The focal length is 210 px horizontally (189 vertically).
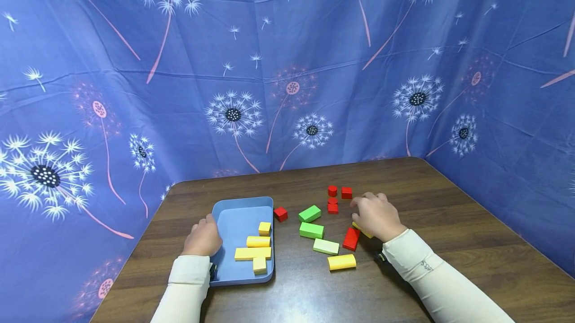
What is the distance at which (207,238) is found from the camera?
483 millimetres

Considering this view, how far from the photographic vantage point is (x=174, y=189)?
82.0cm

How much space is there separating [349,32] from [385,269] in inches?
26.59

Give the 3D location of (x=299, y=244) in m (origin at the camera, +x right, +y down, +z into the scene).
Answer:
(0.047, 0.245, 0.560)

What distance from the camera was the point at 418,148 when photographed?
2.832 ft

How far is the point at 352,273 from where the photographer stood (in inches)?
18.81

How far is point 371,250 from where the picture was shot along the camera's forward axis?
1.705ft

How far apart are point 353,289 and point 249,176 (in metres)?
0.56

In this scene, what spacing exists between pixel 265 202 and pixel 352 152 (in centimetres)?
41.7

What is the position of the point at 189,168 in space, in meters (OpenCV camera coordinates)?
(-0.361, 0.029, 0.808)

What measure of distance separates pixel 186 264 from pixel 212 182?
0.45 metres

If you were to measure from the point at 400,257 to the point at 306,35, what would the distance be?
2.025 feet

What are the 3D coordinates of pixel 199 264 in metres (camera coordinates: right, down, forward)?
(-0.168, 0.232, 0.423)

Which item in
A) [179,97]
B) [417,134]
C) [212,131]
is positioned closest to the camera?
[179,97]

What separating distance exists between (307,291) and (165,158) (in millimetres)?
652

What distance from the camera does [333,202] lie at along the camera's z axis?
660 millimetres

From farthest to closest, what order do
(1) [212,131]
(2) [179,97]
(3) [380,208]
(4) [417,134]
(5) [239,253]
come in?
1. (4) [417,134]
2. (1) [212,131]
3. (2) [179,97]
4. (5) [239,253]
5. (3) [380,208]

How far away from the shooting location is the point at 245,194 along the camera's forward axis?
75.7cm

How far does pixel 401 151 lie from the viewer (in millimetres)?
858

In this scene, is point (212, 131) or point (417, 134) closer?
point (212, 131)

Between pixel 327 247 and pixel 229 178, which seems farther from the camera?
pixel 229 178

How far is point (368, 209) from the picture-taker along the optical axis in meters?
0.48
